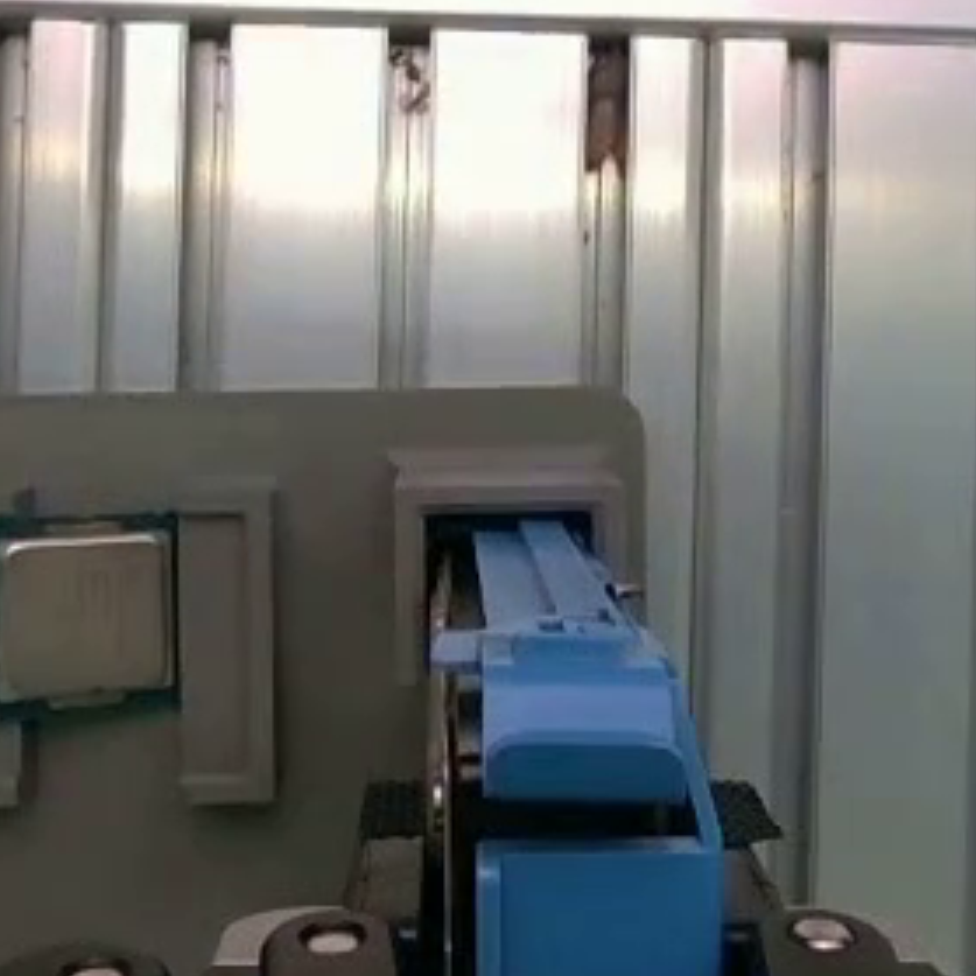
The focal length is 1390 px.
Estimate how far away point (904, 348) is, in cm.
28.0
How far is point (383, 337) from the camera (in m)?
0.279
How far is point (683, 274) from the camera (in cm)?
27.9
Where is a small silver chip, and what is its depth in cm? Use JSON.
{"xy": [78, 599], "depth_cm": 25.7}
